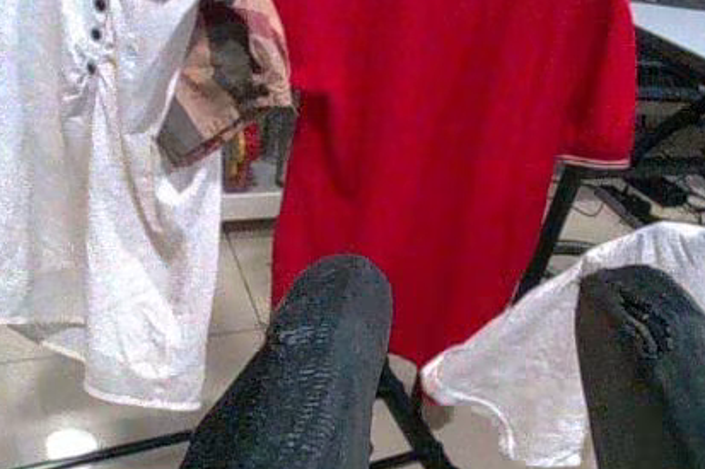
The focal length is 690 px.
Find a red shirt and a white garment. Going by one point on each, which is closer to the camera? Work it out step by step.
Red shirt: at (460, 28), depth ≈ 74.7 cm
White garment: at (516, 370), depth ≈ 53.9 cm
Comparison: 53.9 < 74.7
Closer to the camera: white garment
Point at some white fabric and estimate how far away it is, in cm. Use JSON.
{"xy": [96, 251], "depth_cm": 68.0}
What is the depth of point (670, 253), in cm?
41.5
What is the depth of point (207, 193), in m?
0.659
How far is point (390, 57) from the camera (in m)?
0.765
